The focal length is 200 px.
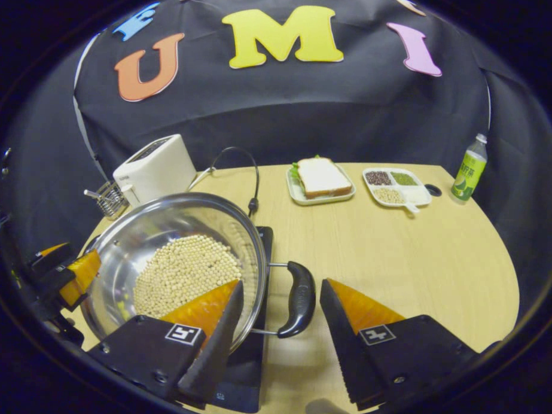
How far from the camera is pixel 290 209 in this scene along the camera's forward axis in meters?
0.40

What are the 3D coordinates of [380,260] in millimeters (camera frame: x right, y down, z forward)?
(171, 100, 272)

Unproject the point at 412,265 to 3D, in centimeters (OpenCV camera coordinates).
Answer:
(22.9, 11.1, 24.8)

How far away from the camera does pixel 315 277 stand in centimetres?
26.9

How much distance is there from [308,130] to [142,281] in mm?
620

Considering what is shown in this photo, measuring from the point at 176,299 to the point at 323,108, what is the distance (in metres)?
0.64

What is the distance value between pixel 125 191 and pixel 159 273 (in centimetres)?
23.5

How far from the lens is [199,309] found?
0.10 meters

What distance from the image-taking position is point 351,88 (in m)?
0.45

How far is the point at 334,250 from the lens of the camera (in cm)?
30.6

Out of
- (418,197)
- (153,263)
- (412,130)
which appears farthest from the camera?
(412,130)

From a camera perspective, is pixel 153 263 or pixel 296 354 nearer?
pixel 296 354

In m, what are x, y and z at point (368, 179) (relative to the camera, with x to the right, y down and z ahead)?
(0.224, -0.076, 0.426)

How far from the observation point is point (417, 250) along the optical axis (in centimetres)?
26.9

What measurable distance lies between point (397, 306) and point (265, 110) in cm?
63.7

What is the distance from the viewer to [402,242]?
0.29 meters

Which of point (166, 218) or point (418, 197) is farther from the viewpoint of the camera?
point (418, 197)

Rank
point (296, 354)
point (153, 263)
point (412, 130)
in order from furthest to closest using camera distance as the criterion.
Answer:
1. point (412, 130)
2. point (153, 263)
3. point (296, 354)

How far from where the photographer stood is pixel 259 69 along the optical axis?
434 millimetres

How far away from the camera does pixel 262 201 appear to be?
1.402 ft

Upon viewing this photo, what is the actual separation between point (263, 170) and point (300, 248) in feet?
1.00

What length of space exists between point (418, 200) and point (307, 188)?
0.858ft
